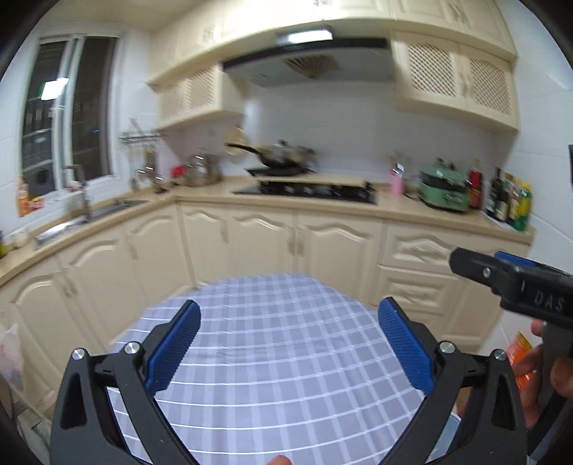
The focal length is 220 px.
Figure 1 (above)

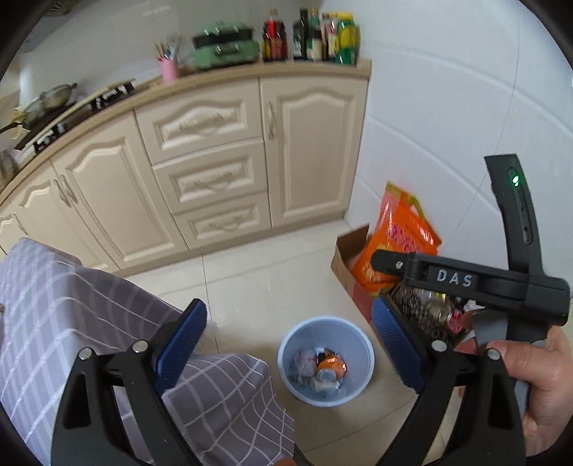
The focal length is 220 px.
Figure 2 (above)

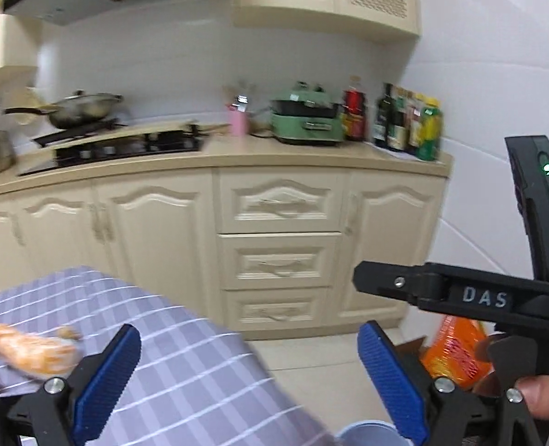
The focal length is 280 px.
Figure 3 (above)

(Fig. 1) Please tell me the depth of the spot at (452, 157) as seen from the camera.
1035 mm

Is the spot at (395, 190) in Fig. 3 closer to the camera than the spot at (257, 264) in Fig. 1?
Yes

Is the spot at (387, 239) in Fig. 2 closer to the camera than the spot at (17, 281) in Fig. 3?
Yes

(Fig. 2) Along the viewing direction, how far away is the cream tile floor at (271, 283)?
940 mm

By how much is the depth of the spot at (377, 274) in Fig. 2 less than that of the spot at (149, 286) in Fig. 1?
405 mm

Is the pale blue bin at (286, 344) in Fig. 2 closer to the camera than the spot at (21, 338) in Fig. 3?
No

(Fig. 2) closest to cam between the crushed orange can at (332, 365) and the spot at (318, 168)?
The crushed orange can at (332, 365)

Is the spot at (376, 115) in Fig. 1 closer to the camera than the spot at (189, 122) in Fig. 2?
No

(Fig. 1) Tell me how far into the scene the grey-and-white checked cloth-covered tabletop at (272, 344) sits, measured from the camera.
354 mm

